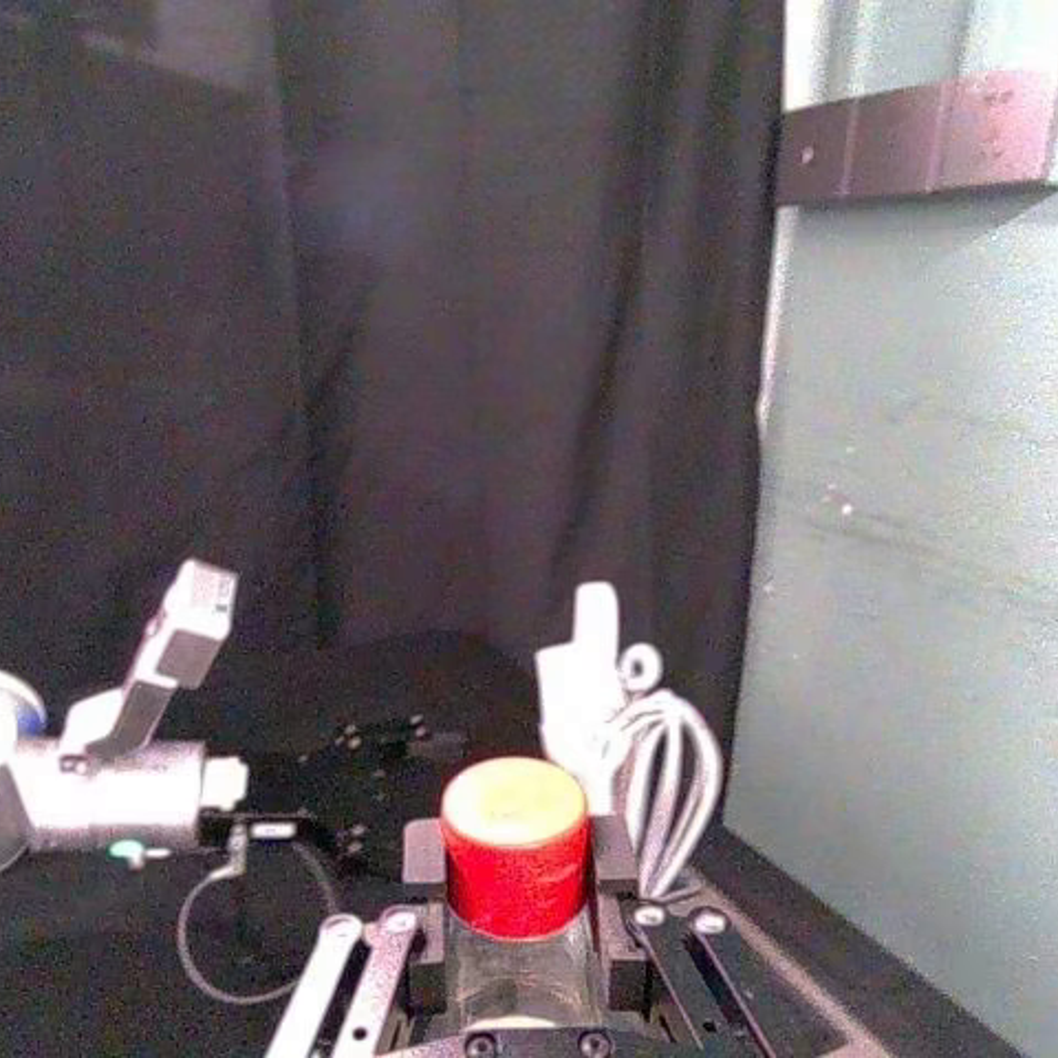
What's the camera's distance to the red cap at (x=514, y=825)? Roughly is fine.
I'd estimate 0.15m.

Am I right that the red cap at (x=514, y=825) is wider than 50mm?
No.

